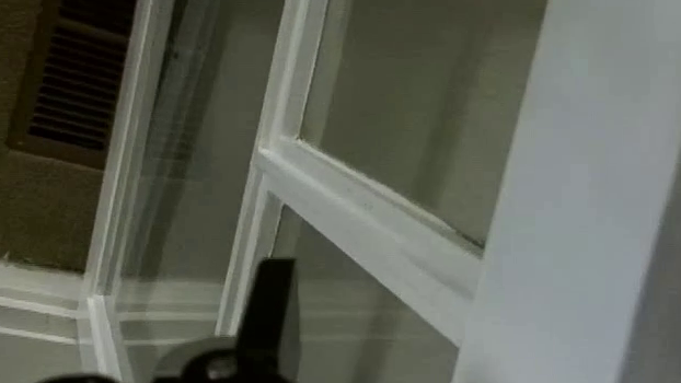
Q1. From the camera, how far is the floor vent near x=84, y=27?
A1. About 40.2 inches

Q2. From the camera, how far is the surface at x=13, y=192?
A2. About 40.6 inches

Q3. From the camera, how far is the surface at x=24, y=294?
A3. About 39.8 inches

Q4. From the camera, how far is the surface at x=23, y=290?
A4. About 40.1 inches

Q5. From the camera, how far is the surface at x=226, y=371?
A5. About 4.5 inches

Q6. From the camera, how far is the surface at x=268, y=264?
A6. About 5.9 inches

